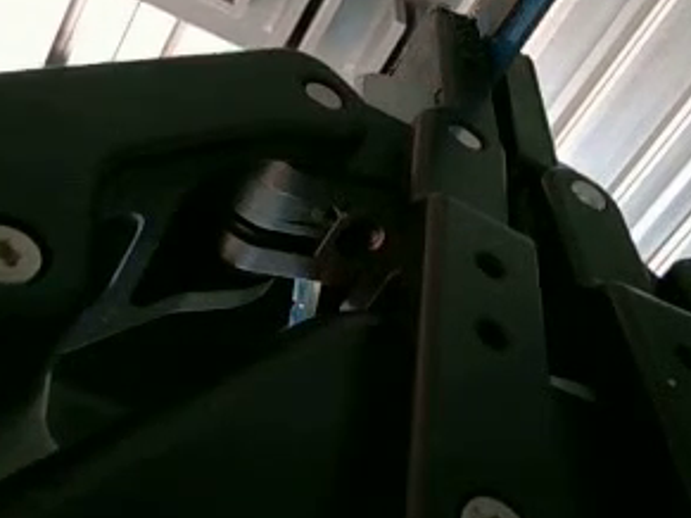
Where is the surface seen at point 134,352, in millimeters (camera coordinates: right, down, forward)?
(-22, 10, 103)

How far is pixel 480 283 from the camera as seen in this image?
93 millimetres

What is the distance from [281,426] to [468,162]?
2.03 inches

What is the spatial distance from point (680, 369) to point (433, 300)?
2.7 centimetres

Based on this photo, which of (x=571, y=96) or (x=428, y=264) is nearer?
(x=428, y=264)

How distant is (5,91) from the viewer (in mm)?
92

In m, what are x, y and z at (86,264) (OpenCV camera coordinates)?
(-0.021, 0.000, 0.080)

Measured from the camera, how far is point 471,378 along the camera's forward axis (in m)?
0.08

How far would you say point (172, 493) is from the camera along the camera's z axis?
0.07 meters

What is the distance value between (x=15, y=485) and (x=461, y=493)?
31 millimetres

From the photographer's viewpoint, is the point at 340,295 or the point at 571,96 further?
the point at 571,96

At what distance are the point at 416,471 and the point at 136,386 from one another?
0.04 metres

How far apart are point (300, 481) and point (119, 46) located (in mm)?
332

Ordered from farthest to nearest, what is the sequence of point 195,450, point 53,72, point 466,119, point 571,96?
point 571,96 → point 466,119 → point 53,72 → point 195,450

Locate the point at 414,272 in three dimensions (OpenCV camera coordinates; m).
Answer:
(0.007, 0.001, 0.094)

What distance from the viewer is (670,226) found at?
0.42 meters

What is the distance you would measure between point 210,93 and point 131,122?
0.01 metres

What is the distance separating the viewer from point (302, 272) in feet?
0.37

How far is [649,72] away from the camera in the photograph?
374 millimetres

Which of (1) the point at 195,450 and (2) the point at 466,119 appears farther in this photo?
(2) the point at 466,119

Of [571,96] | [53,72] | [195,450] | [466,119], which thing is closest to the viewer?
[195,450]

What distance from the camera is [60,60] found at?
384 millimetres

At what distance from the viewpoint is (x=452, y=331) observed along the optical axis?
0.09 m
